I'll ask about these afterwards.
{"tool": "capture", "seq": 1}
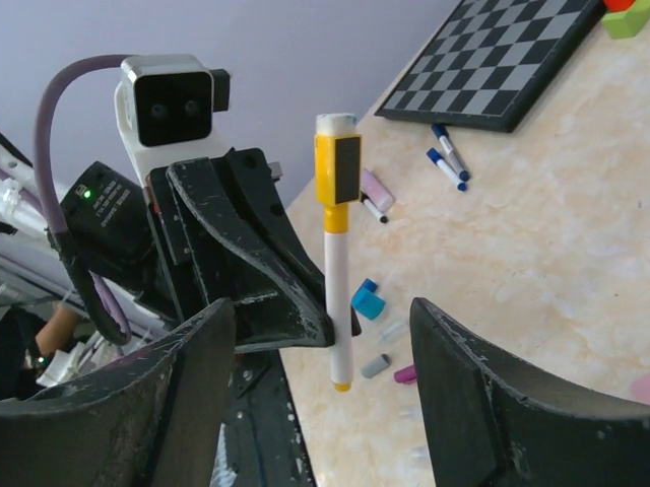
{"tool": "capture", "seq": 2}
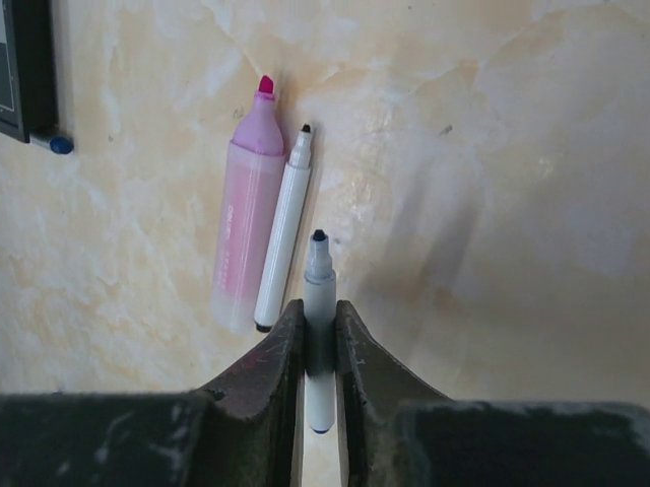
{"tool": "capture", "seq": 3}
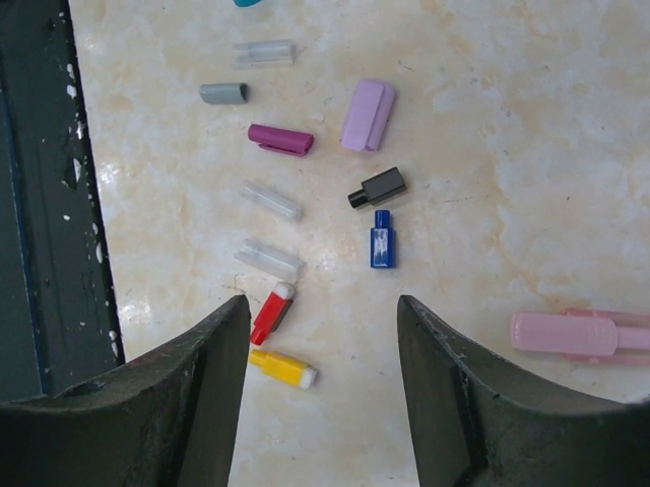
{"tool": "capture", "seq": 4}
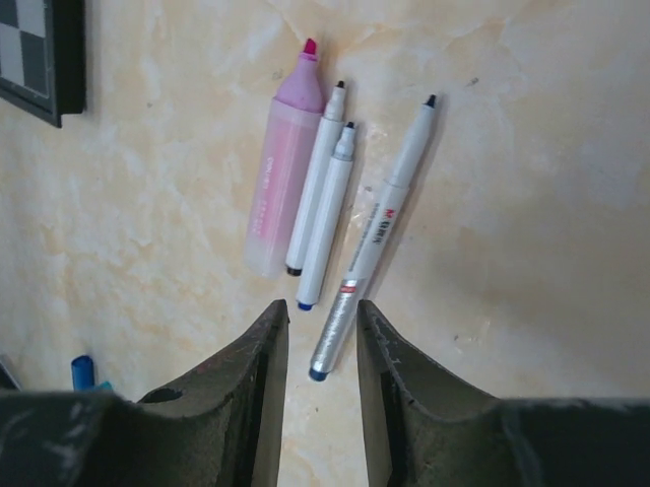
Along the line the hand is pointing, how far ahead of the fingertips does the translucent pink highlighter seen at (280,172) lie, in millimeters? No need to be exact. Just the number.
61

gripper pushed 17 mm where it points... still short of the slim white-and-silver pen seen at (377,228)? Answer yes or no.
Yes.

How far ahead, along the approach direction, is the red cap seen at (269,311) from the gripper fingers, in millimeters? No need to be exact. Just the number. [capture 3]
59

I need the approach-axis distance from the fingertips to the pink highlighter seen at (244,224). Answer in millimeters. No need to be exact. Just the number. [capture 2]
33

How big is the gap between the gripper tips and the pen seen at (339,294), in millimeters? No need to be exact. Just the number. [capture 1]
22

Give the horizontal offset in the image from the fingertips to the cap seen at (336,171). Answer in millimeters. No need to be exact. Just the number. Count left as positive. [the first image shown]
-4

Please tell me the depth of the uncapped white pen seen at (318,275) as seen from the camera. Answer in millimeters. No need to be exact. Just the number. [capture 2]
121

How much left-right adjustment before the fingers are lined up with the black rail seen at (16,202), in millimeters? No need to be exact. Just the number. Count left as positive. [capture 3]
233

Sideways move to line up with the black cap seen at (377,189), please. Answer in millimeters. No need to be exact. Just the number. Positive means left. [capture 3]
-28

